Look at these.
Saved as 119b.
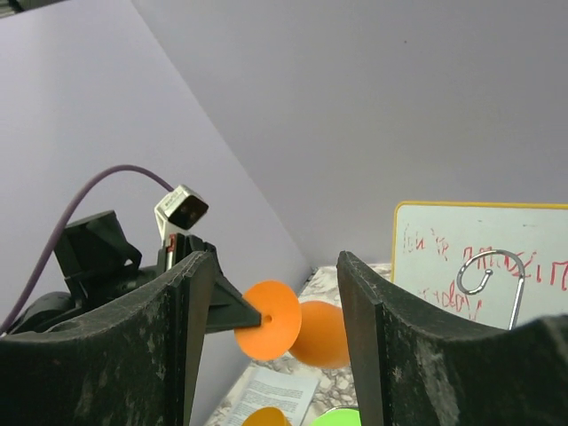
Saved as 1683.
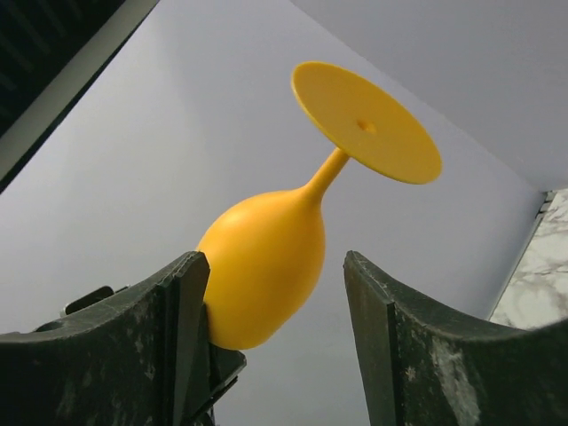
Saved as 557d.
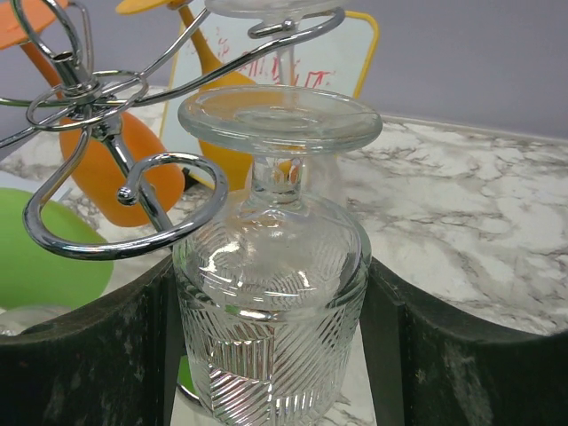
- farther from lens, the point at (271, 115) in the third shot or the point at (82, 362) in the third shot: the point at (271, 115) in the third shot
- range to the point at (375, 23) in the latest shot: 38.0 cm
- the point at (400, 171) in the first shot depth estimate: 73.8 cm
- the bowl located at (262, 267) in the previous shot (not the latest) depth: 18.8 cm
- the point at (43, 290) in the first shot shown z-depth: 65.0 cm
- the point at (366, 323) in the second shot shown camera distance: 10.9 cm
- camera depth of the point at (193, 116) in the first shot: 92.9 cm
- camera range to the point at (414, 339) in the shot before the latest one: 6.8 cm
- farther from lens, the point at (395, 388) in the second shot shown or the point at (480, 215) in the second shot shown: the point at (480, 215) in the second shot shown
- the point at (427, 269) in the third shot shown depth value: 44.3 cm
